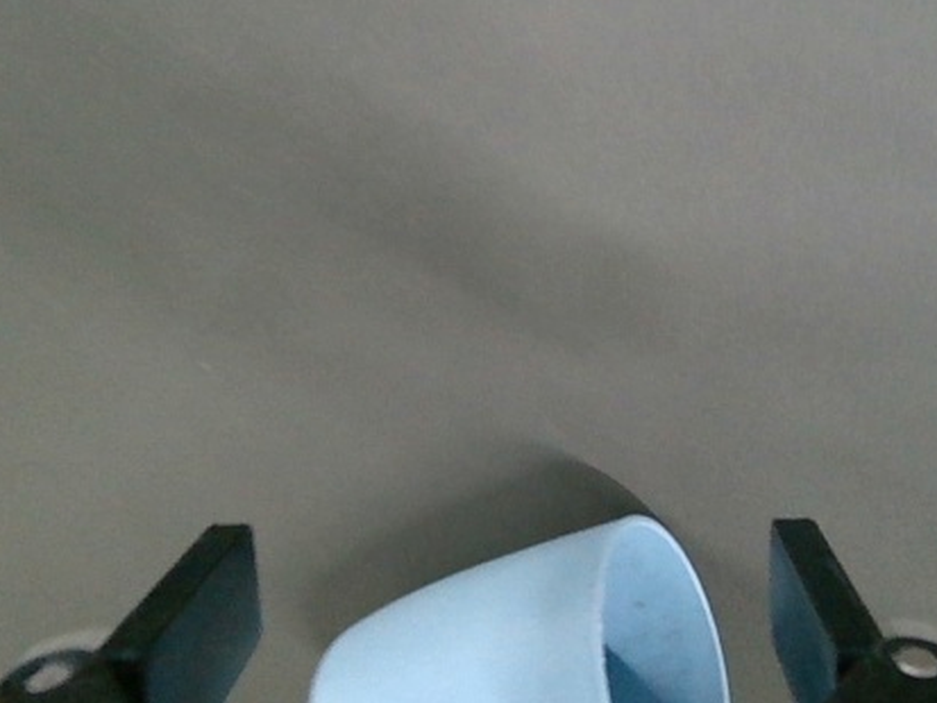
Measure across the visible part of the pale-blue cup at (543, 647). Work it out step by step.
Actual size ≈ 10.4 cm
Endpoints: (330, 647), (720, 647)
Size in the image = 720 - 330 = 390 px
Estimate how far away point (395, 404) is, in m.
0.27
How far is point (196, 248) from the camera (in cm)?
26.6
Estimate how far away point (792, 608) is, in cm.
13.3
